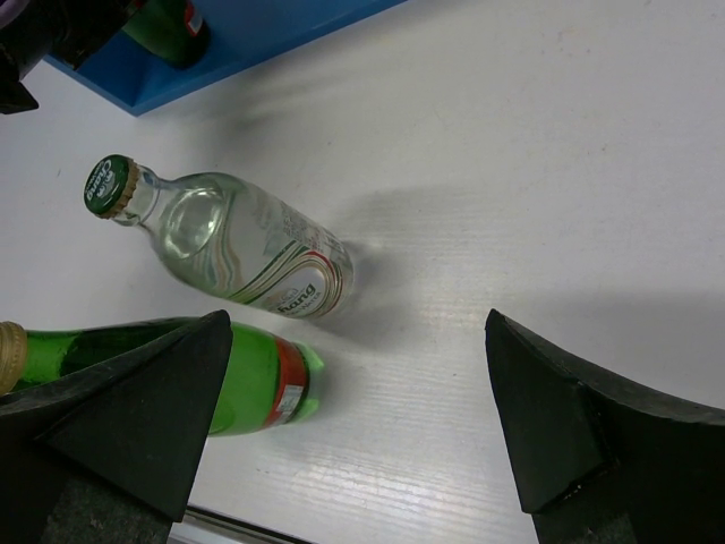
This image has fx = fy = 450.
Prompt: Judge whether point x=691, y=263 lies more than 3.9 in away from the camera.
Response: yes

Prompt: Point to a green bottle.
Response: x=252, y=380

Prompt: Give an estimate of the distance between point x=352, y=398 and point x=289, y=479. Report lengths in inches. A rough figure will do. Just the number.
Response: 3

